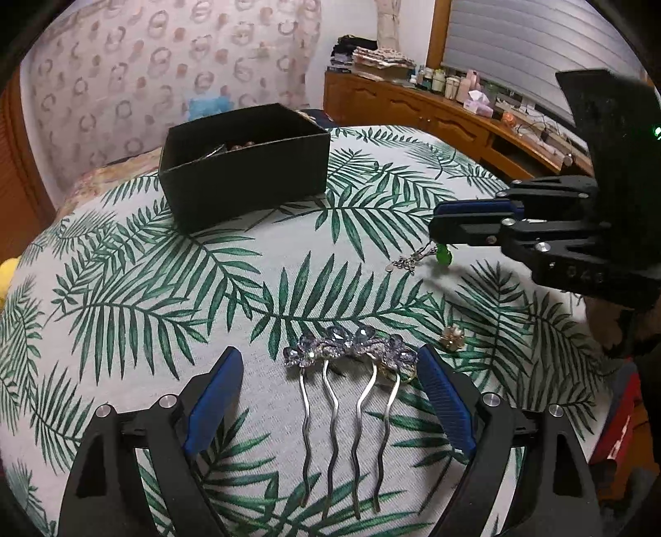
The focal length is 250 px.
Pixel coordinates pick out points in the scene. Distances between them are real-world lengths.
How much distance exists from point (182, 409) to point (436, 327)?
0.137m

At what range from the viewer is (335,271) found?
0.532 ft

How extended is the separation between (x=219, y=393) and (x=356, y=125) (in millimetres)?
1997

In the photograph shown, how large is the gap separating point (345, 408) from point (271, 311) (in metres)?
0.067

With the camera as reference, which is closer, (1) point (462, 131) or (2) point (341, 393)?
(2) point (341, 393)

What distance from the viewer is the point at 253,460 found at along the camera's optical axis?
91mm

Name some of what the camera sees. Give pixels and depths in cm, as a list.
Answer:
- white cloth [289,256]: 16.7 cm
- black box [243,174]: 16.2 cm

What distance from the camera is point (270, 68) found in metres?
1.405

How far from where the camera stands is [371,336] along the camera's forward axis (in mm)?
122

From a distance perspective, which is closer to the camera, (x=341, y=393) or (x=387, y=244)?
(x=341, y=393)

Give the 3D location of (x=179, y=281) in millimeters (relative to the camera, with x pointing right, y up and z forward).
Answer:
(-99, 0, 147)

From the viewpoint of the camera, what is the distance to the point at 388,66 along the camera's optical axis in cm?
114.8

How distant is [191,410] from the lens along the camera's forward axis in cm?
6.8

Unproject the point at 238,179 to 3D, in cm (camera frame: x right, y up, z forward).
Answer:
(-6.5, 7.3, 16.3)

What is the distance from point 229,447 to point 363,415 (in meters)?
0.066

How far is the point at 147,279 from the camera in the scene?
0.145 m

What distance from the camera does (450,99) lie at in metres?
1.158

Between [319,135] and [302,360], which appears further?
[319,135]
